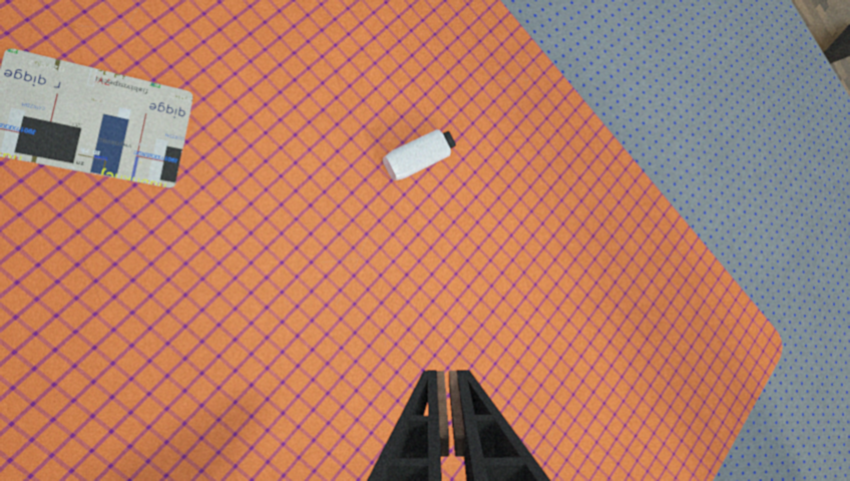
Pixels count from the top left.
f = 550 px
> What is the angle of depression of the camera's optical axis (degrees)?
68
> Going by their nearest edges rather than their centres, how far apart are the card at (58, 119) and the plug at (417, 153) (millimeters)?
109
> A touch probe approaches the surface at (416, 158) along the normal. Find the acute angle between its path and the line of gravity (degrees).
1
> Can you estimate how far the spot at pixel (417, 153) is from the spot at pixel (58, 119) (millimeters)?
187
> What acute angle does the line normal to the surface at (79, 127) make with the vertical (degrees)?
0
